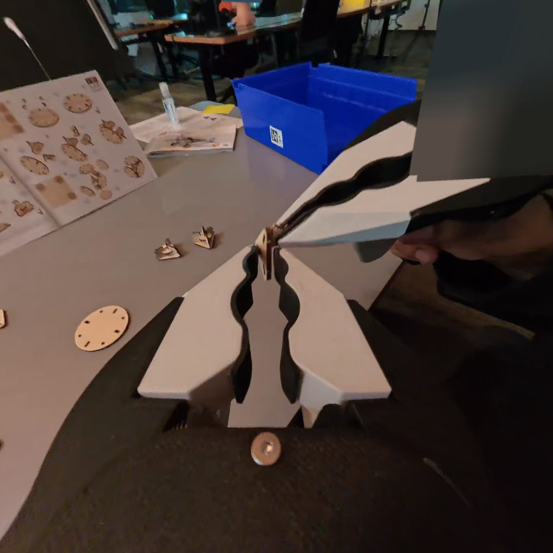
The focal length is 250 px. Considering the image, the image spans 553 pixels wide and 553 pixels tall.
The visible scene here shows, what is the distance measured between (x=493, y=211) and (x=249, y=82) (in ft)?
1.922

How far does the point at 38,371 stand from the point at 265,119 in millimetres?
511

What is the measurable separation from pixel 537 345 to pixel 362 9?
4.002m

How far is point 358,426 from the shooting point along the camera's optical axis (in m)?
0.061

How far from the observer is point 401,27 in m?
4.257

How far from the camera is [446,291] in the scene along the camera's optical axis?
12.03 inches

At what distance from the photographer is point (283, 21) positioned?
2.311m

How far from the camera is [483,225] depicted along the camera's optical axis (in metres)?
0.166

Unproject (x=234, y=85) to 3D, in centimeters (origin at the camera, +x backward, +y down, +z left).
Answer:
(-51.8, -38.9, 8.7)

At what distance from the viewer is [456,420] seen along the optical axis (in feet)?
0.197

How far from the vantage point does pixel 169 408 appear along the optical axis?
0.198 feet

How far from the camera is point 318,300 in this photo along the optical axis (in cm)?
9.5

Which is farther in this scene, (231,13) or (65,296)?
(231,13)

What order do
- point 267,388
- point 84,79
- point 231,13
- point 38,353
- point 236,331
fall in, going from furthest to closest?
point 231,13, point 84,79, point 38,353, point 267,388, point 236,331

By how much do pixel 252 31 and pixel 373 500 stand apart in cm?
266.6

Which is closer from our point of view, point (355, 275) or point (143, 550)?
point (143, 550)

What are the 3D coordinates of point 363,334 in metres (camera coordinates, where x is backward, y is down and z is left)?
(-0.082, 0.018, -0.028)

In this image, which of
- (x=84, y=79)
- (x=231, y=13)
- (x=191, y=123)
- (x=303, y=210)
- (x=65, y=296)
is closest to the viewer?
(x=303, y=210)

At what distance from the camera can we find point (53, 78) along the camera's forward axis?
0.366 meters

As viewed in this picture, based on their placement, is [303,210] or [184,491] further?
[303,210]

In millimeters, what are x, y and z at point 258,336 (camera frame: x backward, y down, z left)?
(-251, 60, 18)

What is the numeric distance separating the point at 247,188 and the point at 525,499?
1.456 feet

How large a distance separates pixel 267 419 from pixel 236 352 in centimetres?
15.8
